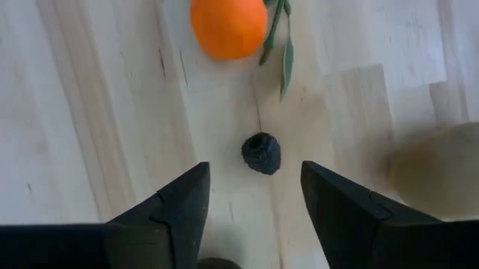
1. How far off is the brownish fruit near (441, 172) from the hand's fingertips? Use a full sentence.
The brownish fruit near (441, 172) sits 4.0 inches from the gripper's fingertips.
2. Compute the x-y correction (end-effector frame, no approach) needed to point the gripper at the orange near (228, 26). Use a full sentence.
To point right at the orange near (228, 26), I need to shift 0.6 inches left and 2.5 inches up.
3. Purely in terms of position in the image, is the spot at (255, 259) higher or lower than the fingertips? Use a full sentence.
The spot at (255, 259) is lower in the image.
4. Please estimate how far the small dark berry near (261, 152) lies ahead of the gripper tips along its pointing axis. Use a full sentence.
Ignoring sideways offset, the small dark berry near (261, 152) is ahead of the fingertips along the gripper's pointing direction by 1.3 inches.
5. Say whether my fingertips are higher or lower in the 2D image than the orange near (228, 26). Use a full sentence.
In the 2D image, the fingertips appear lower than the orange near (228, 26).
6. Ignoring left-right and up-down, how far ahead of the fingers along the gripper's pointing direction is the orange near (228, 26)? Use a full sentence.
Looking down the gripper's axis, the fingertips are behind the orange near (228, 26) by 1.3 inches.
